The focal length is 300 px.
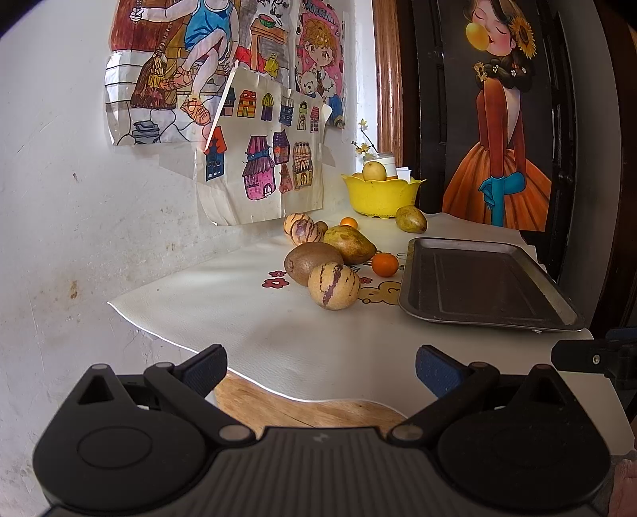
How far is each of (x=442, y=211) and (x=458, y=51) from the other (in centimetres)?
65.1

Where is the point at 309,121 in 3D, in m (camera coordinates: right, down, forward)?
(-0.024, -0.330, 0.570)

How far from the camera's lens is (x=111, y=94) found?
0.213 meters

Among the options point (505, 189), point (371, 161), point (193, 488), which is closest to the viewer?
point (193, 488)

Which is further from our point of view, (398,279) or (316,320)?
(398,279)

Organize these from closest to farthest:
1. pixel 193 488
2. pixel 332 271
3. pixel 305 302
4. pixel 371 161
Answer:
pixel 193 488
pixel 332 271
pixel 305 302
pixel 371 161

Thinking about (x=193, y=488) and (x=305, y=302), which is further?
(x=305, y=302)

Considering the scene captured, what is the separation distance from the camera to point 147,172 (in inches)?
11.55

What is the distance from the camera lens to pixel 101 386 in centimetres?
7.2

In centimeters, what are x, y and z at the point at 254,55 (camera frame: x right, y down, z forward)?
(-11.1, -36.9, 38.4)

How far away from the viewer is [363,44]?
670mm

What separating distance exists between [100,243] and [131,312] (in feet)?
0.292

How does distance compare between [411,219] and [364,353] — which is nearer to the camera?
[364,353]

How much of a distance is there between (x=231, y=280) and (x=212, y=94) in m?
0.270

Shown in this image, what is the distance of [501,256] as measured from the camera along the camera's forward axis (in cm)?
42.2

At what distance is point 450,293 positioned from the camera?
0.308 metres

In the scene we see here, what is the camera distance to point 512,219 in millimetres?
1030

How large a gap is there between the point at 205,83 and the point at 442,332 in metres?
0.422

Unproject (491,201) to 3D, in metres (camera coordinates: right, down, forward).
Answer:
(0.674, -0.295, 0.999)

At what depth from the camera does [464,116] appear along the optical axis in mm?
877

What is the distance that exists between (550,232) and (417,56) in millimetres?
968

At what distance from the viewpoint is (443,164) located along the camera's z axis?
0.945 meters

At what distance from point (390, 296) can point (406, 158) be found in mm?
671
